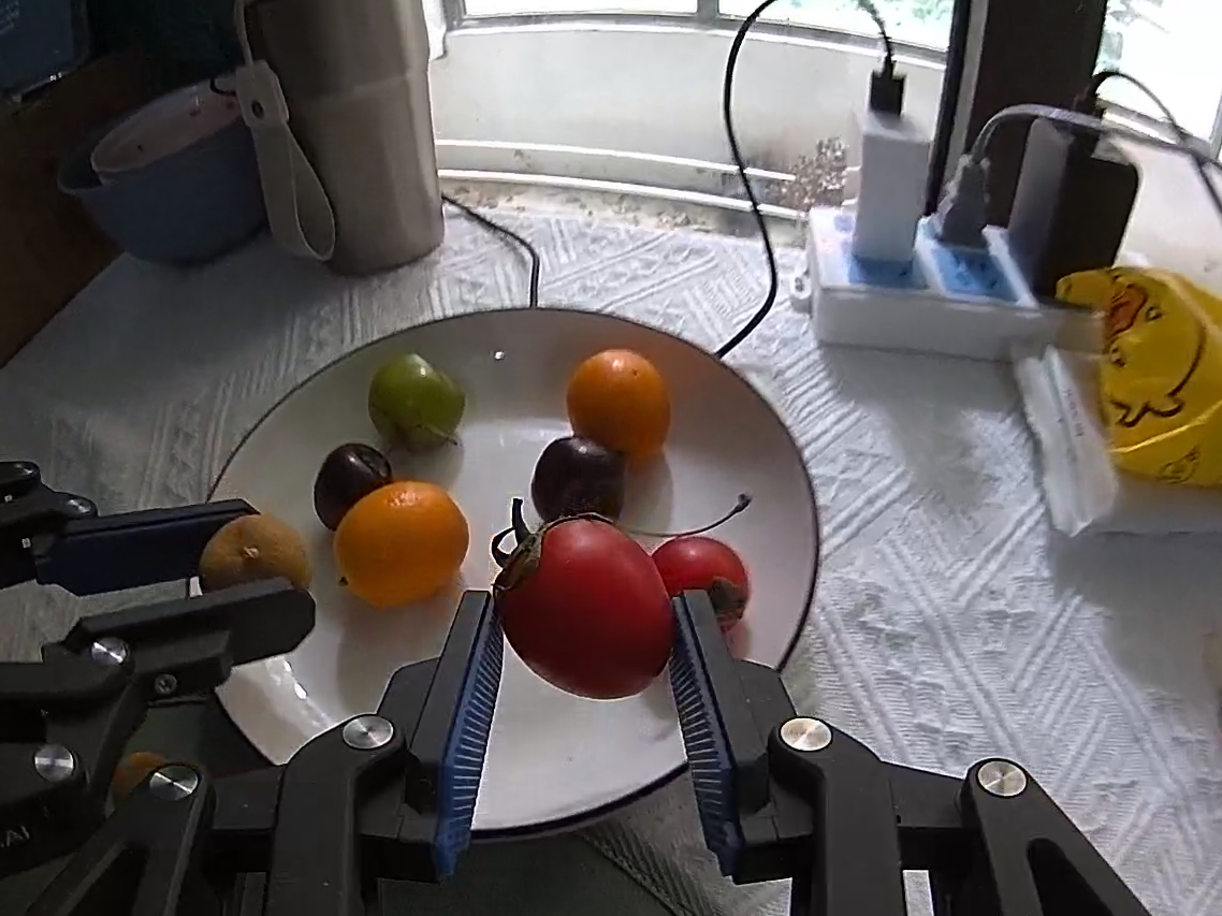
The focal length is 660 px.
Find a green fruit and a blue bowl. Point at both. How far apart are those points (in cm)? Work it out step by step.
Green fruit: at (416, 400), depth ~ 20.7 cm
Blue bowl: at (163, 185), depth ~ 27.6 cm
Gap in the image plane ~ 20.3 cm
Depth gap = 27.6 - 20.7 = 6.9 cm
Straight-line distance = sqrt(gap in the image plane**2 + depth gap**2) = sqrt(20.3**2 + 6.9**2) = 21.4 cm
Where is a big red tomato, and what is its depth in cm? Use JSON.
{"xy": [587, 609], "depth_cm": 10.6}
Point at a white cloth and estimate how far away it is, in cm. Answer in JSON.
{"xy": [969, 593], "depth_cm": 17.0}
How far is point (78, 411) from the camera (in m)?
0.26
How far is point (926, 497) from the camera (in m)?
0.20
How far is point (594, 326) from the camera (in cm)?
23.0
